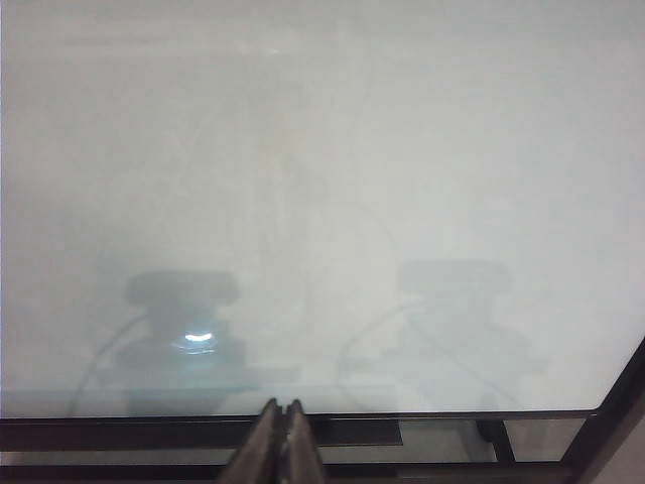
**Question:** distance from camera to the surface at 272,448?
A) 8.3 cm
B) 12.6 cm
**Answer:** A)

